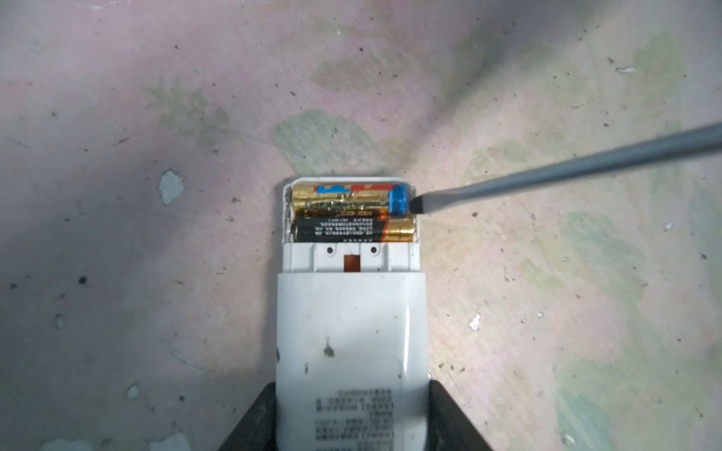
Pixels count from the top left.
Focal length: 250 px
The depth of the point at (445, 357) is 108 millimeters.
The camera is separated from the point at (464, 283) by 112 millimeters.
Relative to the camera, the point at (240, 335) sits at a depth of 100 millimeters.
The camera depth at the point at (541, 288) is 116 millimeters.
Relative to the camera, the point at (503, 385) sits at a depth of 109 millimeters.
In camera coordinates, the point at (432, 91) has a depth of 119 millimeters.
From the lens, the point at (586, 345) is about 116 millimeters away.
